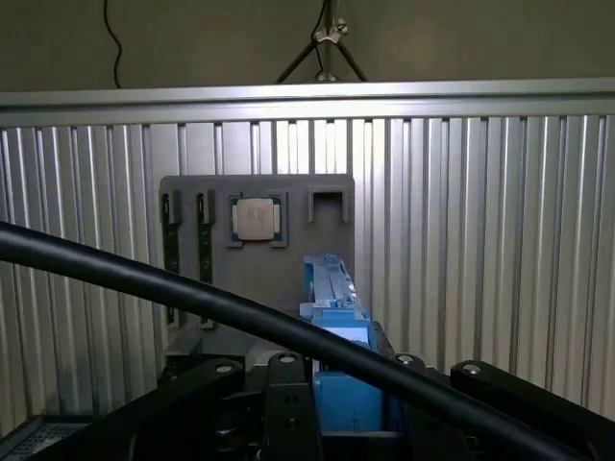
The camera's distance to the grey holder at <255, 260> comes out to 407mm.
The distance from the camera to the spot at <571, 240> is 404mm.
distance from the spot at <458, 319> to the grey holder at <255, 260> is roughly 233mm
The range from the camera to the spot at <452, 61> is 1220mm.
The distance from the spot at <265, 77> to the spot at <571, 240> is 1048mm.
Measured from the camera, the spot at <560, 417> is 83mm away.
The camera's distance to the spot at <265, 77> comes out to 1215mm.
The extra depth of the spot at <195, 16> over the spot at <458, 319> is 801mm.
